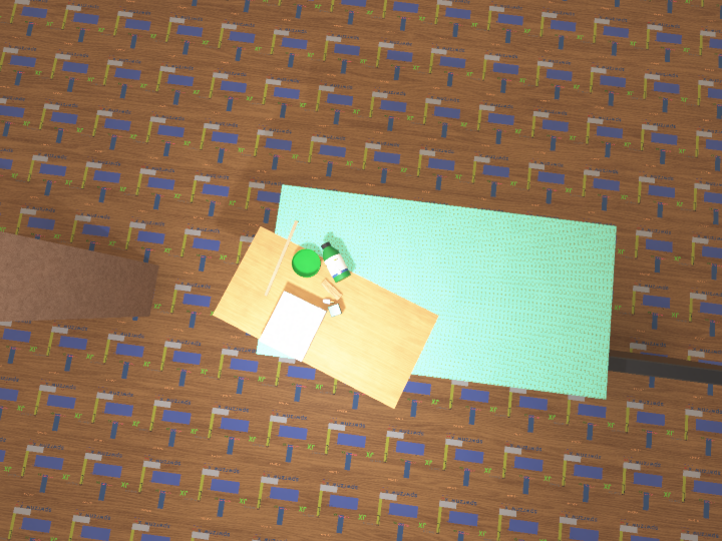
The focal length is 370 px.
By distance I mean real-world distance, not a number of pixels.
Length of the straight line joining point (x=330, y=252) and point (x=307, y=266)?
about 10 centimetres
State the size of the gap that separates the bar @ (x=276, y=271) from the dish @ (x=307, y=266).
about 3 centimetres
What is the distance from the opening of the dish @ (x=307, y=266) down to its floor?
about 2 centimetres
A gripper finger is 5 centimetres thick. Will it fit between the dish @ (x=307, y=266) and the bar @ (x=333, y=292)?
no
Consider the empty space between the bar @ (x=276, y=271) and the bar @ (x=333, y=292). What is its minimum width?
about 14 centimetres
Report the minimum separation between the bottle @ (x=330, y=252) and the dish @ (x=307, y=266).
about 1 centimetre
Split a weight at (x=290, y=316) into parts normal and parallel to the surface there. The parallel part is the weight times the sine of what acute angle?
about 0°
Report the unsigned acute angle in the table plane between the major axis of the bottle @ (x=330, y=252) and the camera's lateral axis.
about 62°
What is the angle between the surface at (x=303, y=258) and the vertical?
about 89°
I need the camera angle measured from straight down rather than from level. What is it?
about 6°
